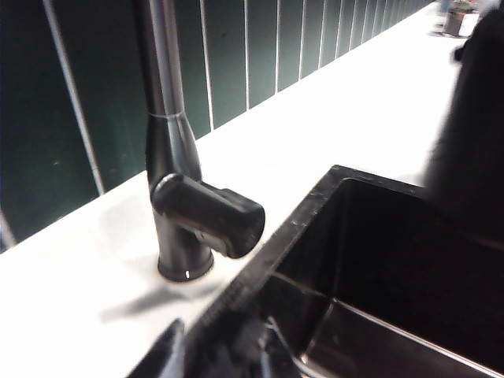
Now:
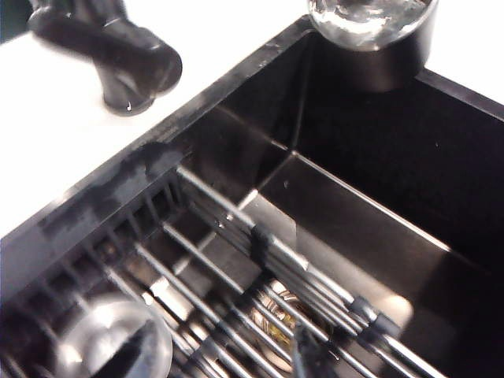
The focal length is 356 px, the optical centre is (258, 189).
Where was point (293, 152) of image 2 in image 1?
[333, 299]
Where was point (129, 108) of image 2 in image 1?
[187, 273]
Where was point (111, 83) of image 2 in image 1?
[173, 247]
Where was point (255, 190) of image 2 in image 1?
[305, 355]
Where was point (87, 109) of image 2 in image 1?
[138, 283]
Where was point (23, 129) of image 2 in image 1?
[63, 317]
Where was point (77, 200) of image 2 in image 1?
out of view
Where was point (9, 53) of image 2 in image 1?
[61, 229]
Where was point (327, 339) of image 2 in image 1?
out of view
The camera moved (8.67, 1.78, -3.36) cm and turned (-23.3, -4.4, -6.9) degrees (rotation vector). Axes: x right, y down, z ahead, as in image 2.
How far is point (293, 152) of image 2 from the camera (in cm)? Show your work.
In image 1: (333, 299)
Lens distortion: small
With the camera's turn undone = (333, 299) rotated by (23.3, 4.4, 6.9) degrees = (353, 161)
Parallax in x = 353 - 293 = 60 px
Pixels from centre = 353 - 258 = 95 px
Depth = (focal length · move right - pixels from centre · move ahead) / parallax = (356 · 8.67 - 95 · (-3.36)) / 60 = (3086.52 - (-319.2)) / 60 = 3405.72 / 60 = 56.8 cm
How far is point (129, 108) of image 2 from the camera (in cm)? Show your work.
In image 1: (187, 273)
Lens distortion: small
With the camera's turn undone = (187, 273) rotated by (23.3, 4.4, 6.9) degrees = (215, 119)
Parallax in x = 215 - 129 = 86 px
Pixels from centre = 215 - 258 = -43 px
Depth = (focal length · move right - pixels from centre · move ahead) / parallax = (356 · 8.67 - (-43) · (-3.36)) / 86 = (3086.52 - 144.48) / 86 = 2942.04 / 86 = 34.2 cm
